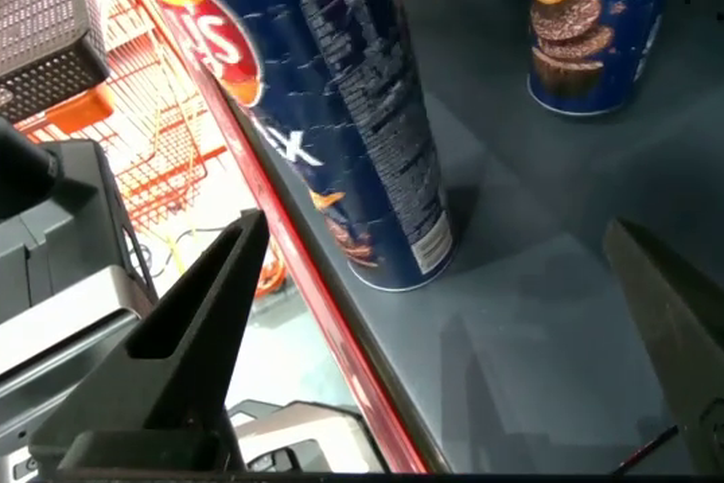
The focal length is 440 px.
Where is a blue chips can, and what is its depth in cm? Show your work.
Position in the image: (591, 32)
Edge pixels: (532, 57), (646, 57)
Size in the image = 646 - 532 = 114 px
Real size ≈ 6.6 cm
Depth = focal length * real size / size in the image = 440 * 6.6 / 114 = 25.5 cm
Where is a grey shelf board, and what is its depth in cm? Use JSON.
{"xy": [510, 346], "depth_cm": 23.1}
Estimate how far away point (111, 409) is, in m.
0.07
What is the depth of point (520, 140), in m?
0.30
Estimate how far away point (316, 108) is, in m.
0.14
